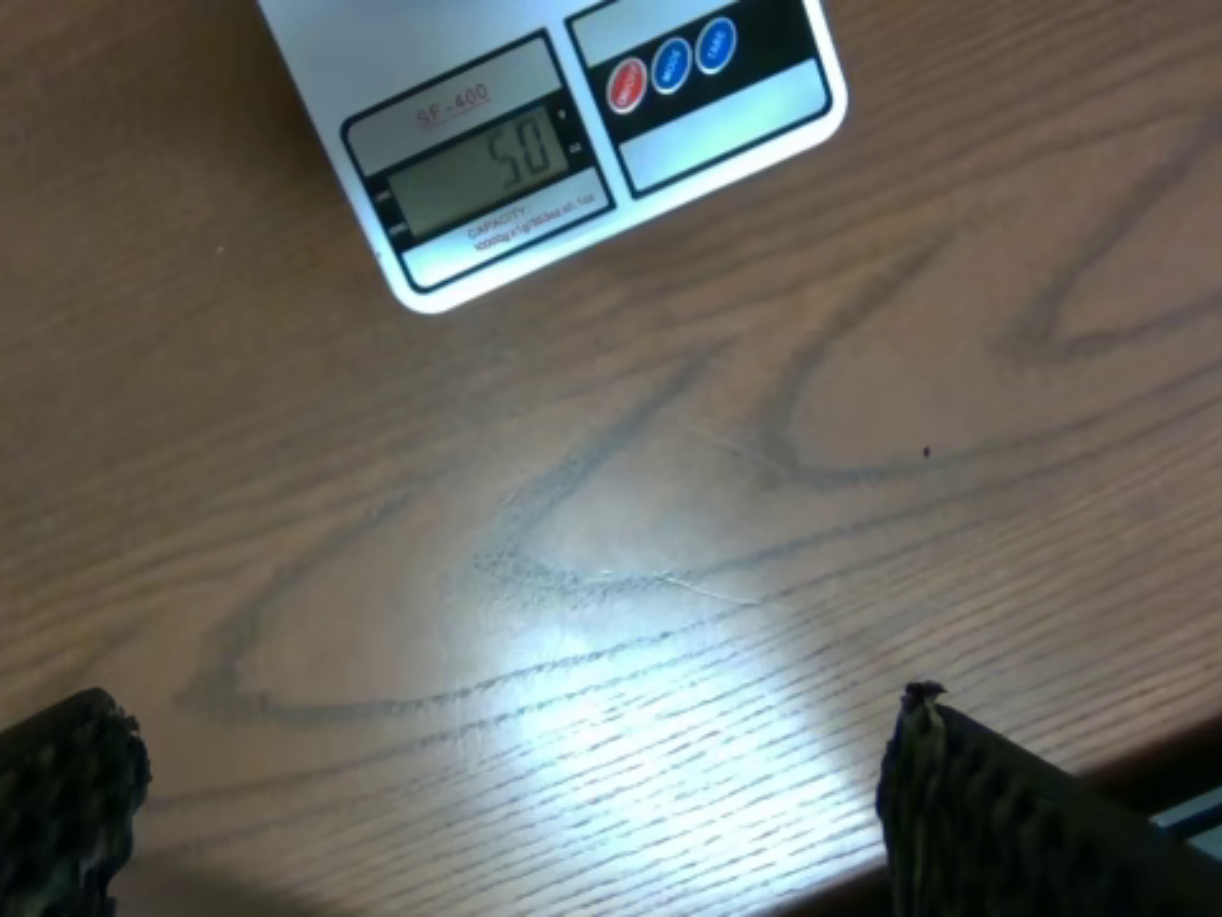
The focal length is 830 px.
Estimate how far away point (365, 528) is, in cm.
28.2
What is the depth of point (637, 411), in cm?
27.8
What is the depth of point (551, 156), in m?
0.249
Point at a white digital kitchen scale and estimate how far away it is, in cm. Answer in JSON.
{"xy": [528, 118], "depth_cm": 24.6}
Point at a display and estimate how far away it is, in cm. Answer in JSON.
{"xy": [505, 161], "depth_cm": 24.9}
